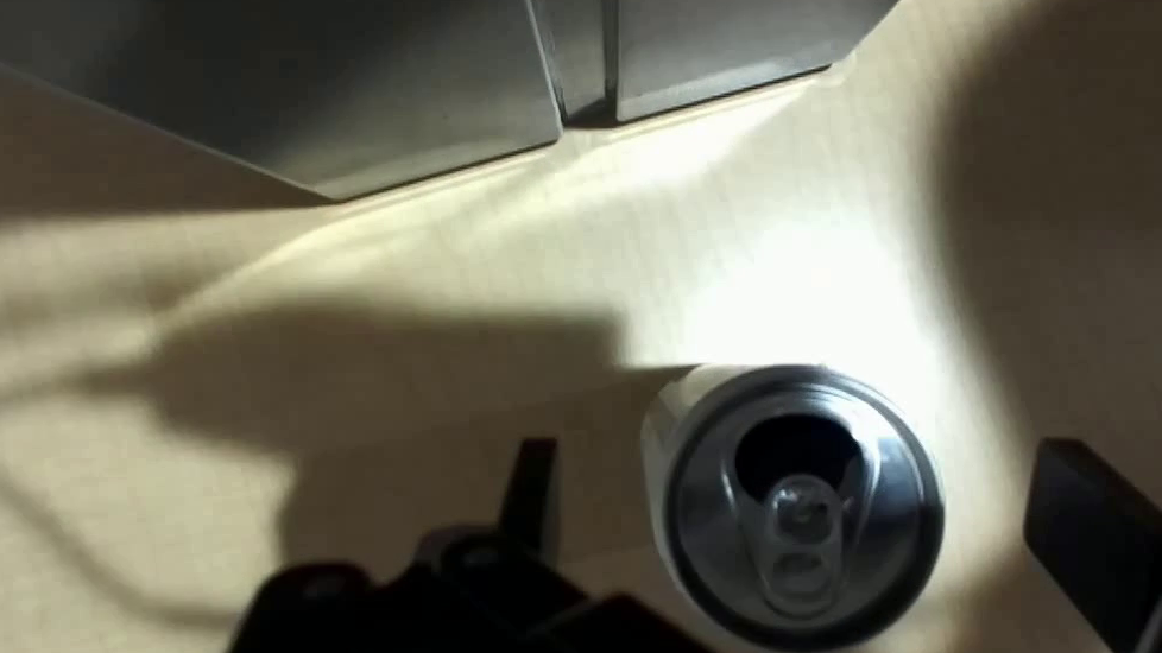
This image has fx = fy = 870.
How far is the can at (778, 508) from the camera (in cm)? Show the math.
Real size ~ 5.6 cm
Opposite edges: (650, 508), (942, 508)
Size in the image = 942 - 650 = 292 px
Distance = focal length * real size / size in the image = 870 * 5.6 / 292 = 16.7 cm
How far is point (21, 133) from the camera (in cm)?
30.3
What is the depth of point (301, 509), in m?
0.306
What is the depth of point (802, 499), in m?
0.165
